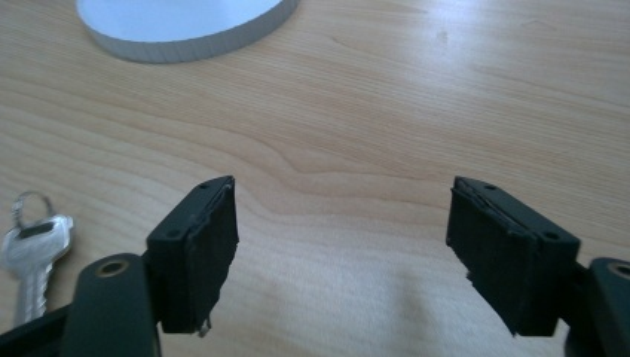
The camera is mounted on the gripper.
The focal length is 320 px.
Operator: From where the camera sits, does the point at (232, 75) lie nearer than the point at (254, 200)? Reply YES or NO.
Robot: NO.
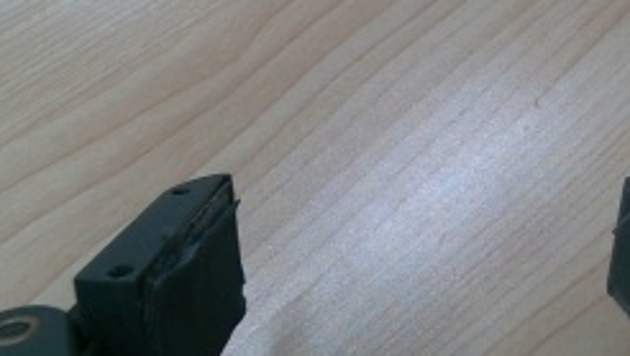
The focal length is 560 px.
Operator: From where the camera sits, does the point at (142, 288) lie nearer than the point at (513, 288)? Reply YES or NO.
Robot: YES.
